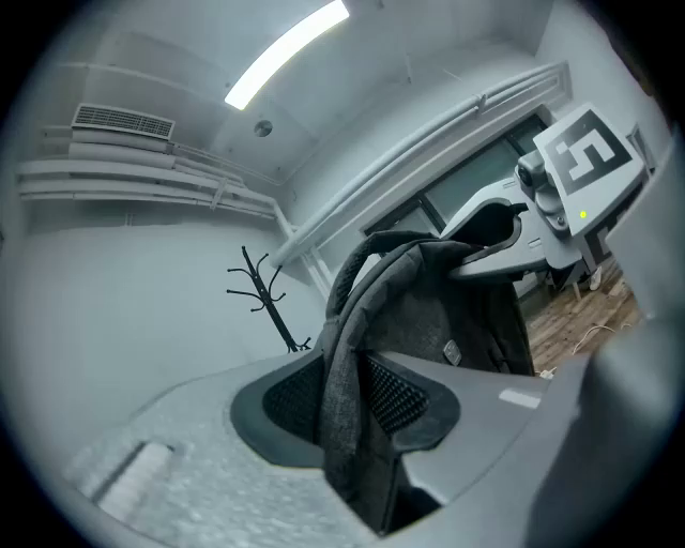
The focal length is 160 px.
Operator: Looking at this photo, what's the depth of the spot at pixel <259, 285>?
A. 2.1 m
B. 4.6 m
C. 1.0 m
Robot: C. 1.0 m
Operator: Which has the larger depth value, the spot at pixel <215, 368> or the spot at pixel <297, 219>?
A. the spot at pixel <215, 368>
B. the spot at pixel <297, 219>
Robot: B. the spot at pixel <297, 219>
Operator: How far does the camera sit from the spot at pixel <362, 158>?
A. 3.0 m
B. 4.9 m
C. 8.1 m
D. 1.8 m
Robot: D. 1.8 m
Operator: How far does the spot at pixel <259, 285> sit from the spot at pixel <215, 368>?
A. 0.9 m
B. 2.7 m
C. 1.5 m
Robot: A. 0.9 m
